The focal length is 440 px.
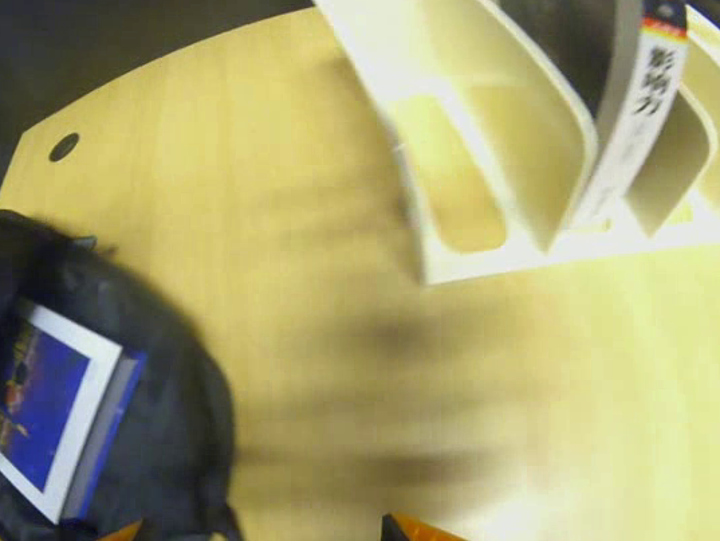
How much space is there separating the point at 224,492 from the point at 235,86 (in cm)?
46.2

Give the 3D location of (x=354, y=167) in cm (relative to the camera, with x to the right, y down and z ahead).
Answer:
(-0.1, -9.6, 34.7)

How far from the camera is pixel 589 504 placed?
0.204 m

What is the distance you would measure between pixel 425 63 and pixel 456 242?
0.193 meters

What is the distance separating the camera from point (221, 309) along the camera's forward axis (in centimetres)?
31.3

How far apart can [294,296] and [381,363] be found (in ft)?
0.275

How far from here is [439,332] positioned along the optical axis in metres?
0.273

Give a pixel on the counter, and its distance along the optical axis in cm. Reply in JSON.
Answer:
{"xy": [597, 428], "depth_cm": 22.5}

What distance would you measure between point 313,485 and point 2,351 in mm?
303

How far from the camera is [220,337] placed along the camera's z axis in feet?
0.994

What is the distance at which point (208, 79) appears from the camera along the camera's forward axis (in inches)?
18.29

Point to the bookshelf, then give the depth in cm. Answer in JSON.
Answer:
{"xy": [464, 106], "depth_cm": 34.8}

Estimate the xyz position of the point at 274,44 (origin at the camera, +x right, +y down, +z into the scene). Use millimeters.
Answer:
(-81, -329, 471)

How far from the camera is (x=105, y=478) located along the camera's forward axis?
0.246m

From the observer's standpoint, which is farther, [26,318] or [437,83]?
[437,83]

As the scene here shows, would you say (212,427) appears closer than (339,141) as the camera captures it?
Yes

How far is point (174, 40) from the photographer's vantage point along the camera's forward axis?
1.646ft

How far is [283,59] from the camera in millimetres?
449
